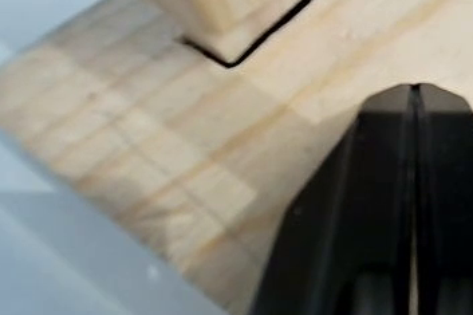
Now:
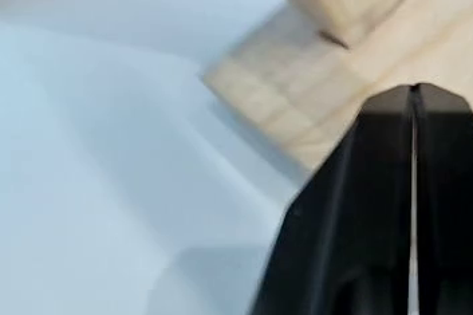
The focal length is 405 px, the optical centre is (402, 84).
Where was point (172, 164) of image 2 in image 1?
out of view
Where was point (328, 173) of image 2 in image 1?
on the gripper
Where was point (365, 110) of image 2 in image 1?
on the gripper
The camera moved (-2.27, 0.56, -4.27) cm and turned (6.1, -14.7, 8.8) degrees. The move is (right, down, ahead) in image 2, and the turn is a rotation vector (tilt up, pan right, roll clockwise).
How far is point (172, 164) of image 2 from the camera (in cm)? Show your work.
In image 1: out of view, so can't triangulate
Estimated depth ≈ 13.3 cm
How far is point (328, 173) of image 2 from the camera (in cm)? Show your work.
In image 1: it moves with the camera, so can't triangulate
Estimated depth ≈ 6.8 cm
